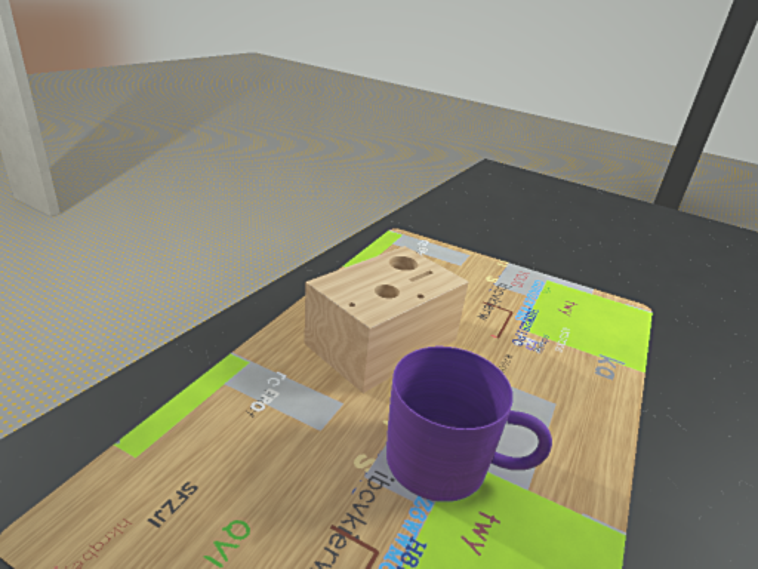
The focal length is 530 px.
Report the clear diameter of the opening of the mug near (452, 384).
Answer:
0.09 meters
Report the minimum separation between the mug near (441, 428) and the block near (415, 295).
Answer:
0.05 meters
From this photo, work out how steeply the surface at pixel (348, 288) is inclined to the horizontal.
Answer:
0°
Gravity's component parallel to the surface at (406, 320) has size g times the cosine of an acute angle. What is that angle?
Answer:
1°
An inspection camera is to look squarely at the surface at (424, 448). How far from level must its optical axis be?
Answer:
2°
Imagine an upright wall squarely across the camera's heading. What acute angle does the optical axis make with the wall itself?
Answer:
59°
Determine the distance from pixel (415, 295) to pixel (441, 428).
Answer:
0.17 meters
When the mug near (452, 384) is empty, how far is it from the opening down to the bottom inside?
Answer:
0.08 meters
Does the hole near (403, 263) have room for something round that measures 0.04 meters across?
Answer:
nope
